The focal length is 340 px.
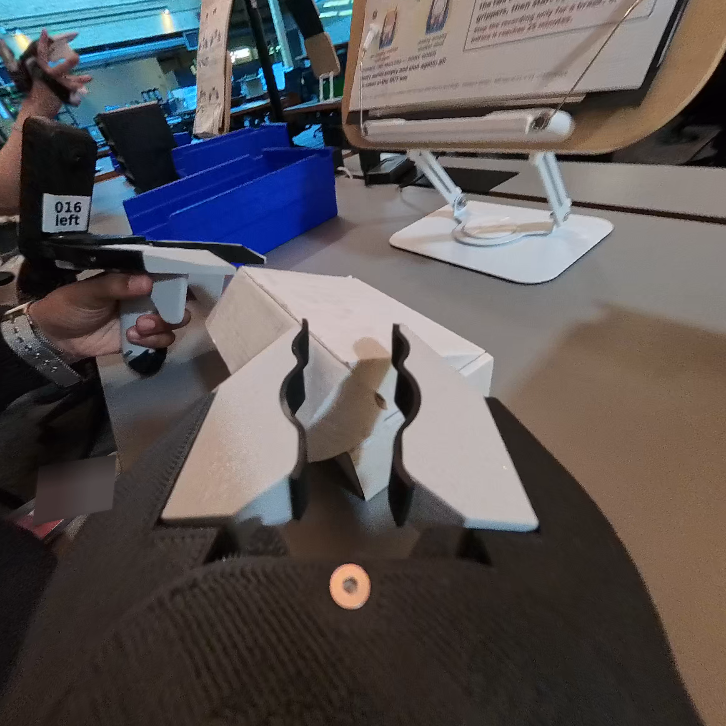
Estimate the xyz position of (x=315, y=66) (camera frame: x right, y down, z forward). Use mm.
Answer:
(-352, -2174, 2394)

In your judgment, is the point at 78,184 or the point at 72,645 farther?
the point at 78,184

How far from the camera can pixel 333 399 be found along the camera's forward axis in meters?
0.149

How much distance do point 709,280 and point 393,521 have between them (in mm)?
340

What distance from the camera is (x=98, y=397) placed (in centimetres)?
134.6

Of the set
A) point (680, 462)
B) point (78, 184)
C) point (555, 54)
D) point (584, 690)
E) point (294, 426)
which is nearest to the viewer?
point (584, 690)

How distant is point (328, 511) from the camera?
0.204 m

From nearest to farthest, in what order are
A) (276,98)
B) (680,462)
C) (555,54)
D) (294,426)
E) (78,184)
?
1. (294,426)
2. (680,462)
3. (555,54)
4. (78,184)
5. (276,98)

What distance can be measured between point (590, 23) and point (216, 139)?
98.2 centimetres

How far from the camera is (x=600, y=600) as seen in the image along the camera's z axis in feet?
0.178

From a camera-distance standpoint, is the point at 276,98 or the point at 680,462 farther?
the point at 276,98

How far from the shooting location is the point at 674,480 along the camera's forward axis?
0.614 ft

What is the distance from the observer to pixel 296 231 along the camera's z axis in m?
0.539

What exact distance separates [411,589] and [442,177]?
1.575ft

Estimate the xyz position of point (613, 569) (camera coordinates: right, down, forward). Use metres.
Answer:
(0.041, 0.034, 0.058)

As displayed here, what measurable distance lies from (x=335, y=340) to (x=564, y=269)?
0.293m

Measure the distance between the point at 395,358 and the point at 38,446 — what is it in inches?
70.27

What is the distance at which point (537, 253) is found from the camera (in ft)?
1.223

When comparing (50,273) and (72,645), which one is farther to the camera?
(50,273)

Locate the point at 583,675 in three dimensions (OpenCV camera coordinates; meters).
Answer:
(0.027, 0.039, 0.044)

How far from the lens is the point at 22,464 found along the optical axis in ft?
4.065

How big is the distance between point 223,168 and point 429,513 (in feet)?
2.316

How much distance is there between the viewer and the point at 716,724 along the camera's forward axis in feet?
0.417
